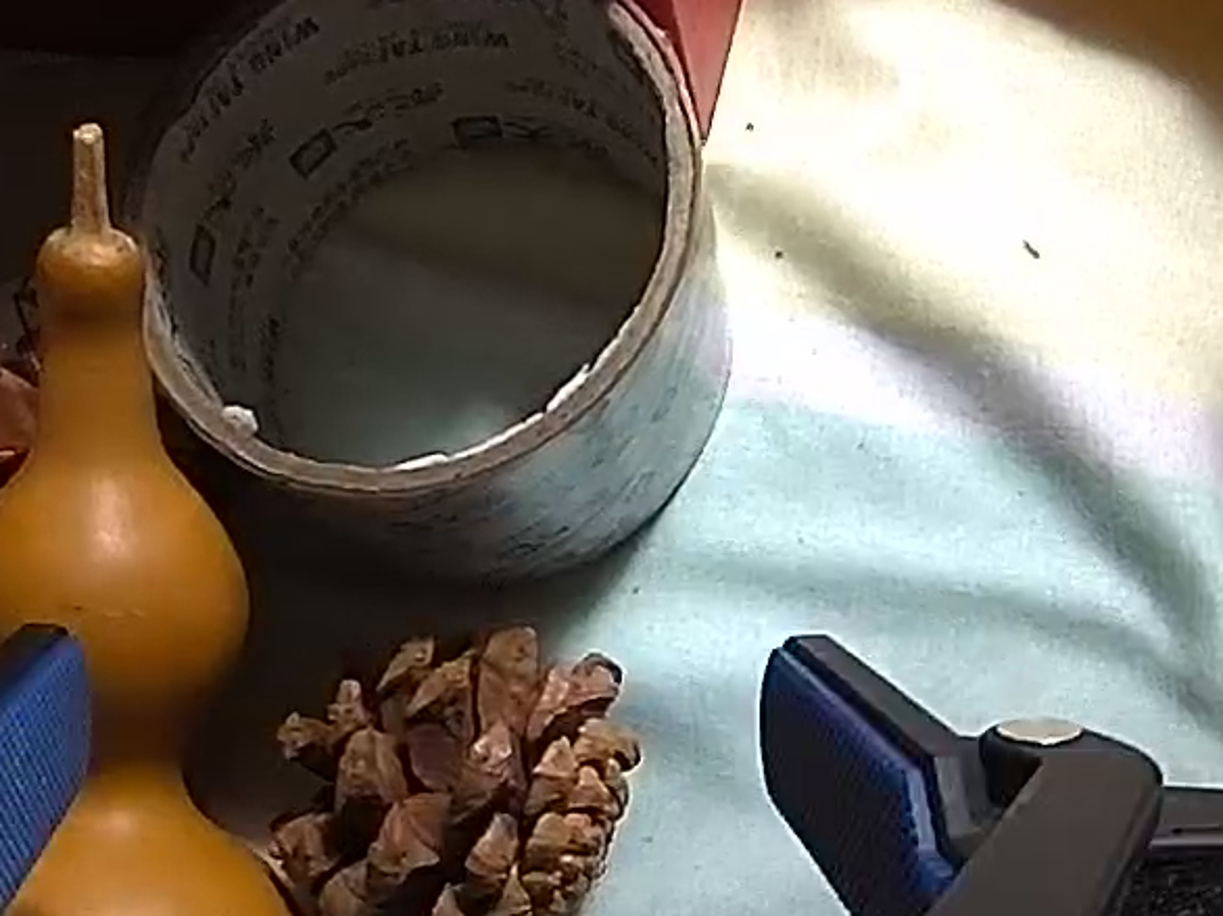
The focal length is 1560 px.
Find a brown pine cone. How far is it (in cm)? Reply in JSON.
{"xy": [462, 800], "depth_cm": 18.1}
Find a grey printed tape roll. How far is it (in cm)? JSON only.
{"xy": [456, 343], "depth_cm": 25.9}
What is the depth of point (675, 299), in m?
0.195
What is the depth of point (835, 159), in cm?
25.6
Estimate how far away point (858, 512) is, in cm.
23.2
